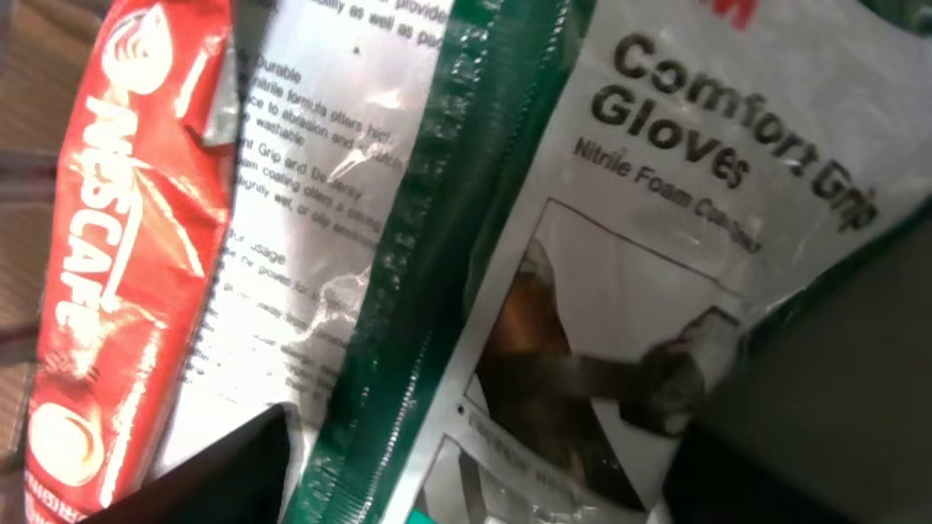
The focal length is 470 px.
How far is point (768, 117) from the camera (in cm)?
7.4
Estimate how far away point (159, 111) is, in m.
0.08
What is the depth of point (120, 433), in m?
0.09
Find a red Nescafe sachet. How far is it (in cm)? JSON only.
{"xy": [117, 248], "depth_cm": 8.8}
